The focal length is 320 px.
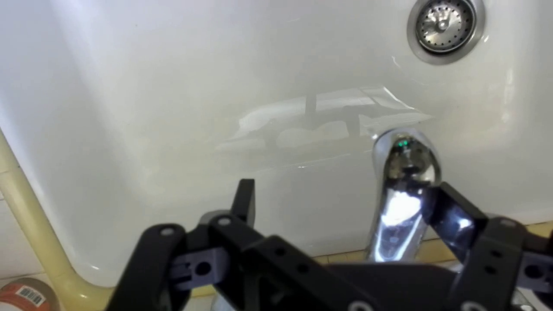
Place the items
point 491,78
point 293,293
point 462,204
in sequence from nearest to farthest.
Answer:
point 293,293, point 462,204, point 491,78

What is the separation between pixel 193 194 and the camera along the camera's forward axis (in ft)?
1.859

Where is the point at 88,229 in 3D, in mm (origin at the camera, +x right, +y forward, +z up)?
(-268, 455, -105)

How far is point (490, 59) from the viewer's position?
48.4cm

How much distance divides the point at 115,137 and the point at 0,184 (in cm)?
17.1

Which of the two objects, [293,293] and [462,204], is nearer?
[293,293]

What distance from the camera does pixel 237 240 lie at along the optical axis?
104 mm

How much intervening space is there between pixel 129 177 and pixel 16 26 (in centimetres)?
25.7

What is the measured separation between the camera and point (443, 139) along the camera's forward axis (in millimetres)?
523

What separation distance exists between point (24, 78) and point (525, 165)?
0.684m

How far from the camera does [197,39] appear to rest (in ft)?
1.601

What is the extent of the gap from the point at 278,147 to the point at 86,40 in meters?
0.337

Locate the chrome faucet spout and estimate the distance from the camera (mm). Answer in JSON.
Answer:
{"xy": [400, 212], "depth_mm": 155}

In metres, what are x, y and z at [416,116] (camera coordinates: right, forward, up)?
(0.228, 0.516, 0.064)

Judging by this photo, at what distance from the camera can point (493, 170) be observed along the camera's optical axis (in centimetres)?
47.0

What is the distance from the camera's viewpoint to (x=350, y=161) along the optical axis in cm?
54.0

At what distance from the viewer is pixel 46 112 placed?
0.419m
